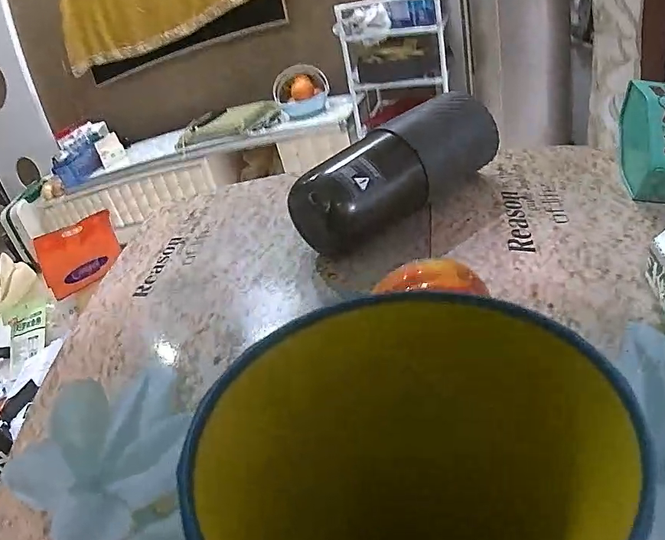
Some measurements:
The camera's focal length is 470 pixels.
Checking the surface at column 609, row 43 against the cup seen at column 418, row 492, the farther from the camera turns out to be the surface at column 609, row 43.
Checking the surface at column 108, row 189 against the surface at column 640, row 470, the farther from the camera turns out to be the surface at column 108, row 189.
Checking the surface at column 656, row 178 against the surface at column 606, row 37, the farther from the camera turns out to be the surface at column 606, row 37.
